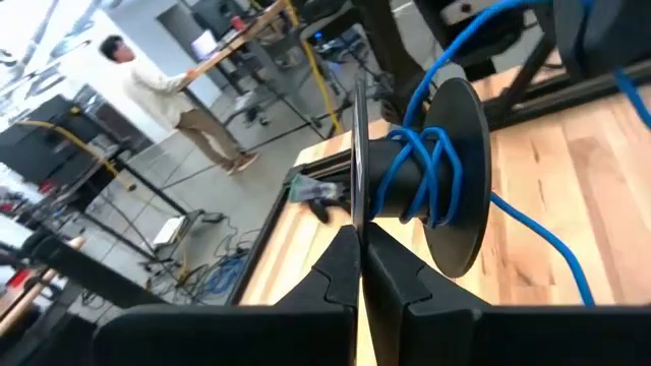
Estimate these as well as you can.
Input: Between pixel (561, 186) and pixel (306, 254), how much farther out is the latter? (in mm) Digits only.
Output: 212
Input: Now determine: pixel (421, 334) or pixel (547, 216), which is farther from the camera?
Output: pixel (547, 216)
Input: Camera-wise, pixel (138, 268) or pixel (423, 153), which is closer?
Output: pixel (423, 153)
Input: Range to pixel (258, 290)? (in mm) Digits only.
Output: 653
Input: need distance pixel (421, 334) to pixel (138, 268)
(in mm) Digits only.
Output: 3540
